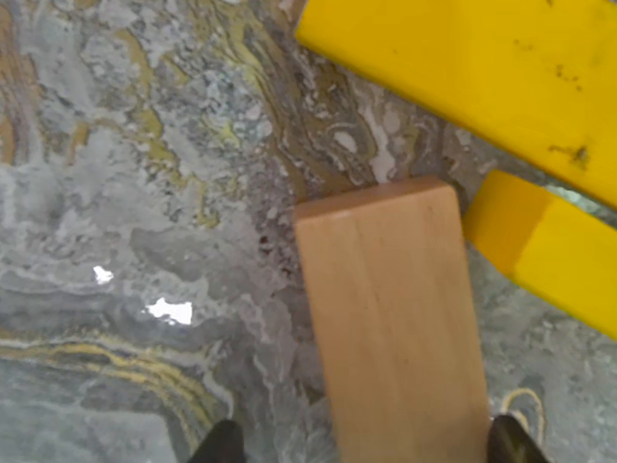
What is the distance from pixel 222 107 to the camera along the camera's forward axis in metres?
0.101

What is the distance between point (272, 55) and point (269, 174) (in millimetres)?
22

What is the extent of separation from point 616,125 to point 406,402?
5.9cm

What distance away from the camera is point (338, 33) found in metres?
0.082

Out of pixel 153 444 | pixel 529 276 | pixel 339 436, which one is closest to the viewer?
pixel 529 276

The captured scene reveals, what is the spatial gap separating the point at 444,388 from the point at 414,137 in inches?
1.74

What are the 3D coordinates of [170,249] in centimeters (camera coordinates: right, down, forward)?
(-2.6, 0.2, 10.8)

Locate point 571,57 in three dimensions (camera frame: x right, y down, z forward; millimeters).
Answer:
(46, -28, 82)

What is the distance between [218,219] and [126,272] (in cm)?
2.1

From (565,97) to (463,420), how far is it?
57 mm

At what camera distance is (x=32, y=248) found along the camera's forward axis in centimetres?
10.8

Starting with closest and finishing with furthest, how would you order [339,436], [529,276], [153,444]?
[529,276] → [339,436] → [153,444]

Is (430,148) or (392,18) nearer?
(392,18)

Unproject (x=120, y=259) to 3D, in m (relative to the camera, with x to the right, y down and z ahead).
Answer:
(-0.036, 0.004, 0.109)

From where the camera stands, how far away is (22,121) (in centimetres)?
10.3

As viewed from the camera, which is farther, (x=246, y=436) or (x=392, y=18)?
(x=246, y=436)

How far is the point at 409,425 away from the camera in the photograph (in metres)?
0.097

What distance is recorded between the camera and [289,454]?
11.8 centimetres

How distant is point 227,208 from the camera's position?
105mm

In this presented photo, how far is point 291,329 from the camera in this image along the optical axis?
0.365ft

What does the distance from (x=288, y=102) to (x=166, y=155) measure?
25 millimetres

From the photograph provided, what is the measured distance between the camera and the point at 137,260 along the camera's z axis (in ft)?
0.356
